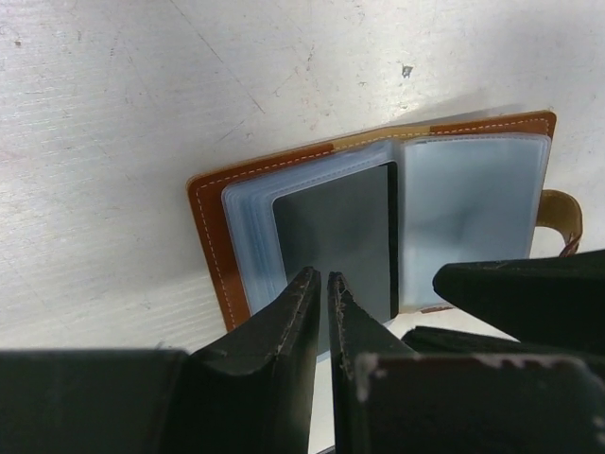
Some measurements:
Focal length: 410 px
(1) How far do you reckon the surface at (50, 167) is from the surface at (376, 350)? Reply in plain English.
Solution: 11.5 centimeters or so.
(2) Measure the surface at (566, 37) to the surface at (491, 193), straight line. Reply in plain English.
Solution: About 8.9 centimeters, straight-line.
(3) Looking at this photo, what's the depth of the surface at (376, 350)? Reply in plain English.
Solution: 7.6 centimeters or so.
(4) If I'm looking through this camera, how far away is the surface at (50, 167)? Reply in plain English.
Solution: About 13.2 centimeters.
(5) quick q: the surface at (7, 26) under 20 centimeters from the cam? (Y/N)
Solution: Y
